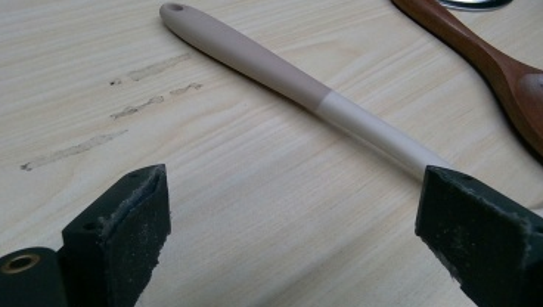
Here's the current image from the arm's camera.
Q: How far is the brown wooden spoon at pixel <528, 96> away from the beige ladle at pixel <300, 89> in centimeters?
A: roughly 14 centimeters
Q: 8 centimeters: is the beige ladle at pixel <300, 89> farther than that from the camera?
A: yes
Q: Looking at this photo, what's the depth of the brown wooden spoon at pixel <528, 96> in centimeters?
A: roughly 20 centimeters
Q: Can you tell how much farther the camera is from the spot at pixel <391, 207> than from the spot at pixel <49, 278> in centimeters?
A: roughly 10 centimeters
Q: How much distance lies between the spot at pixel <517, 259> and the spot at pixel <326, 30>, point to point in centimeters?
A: roughly 20 centimeters
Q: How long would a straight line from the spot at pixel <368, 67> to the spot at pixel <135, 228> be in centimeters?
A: roughly 19 centimeters
